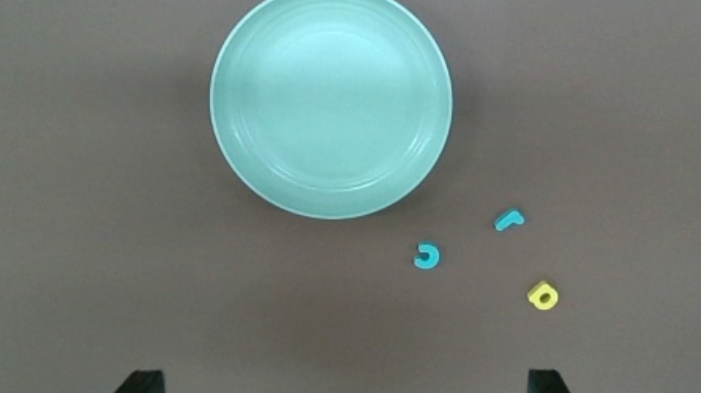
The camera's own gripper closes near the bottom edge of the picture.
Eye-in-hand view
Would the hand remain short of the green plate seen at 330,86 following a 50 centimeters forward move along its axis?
No

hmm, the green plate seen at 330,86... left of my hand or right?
Left

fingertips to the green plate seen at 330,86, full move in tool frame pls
Left: 3.8 centimeters / up: 8.7 centimeters / forward: 36.4 centimeters

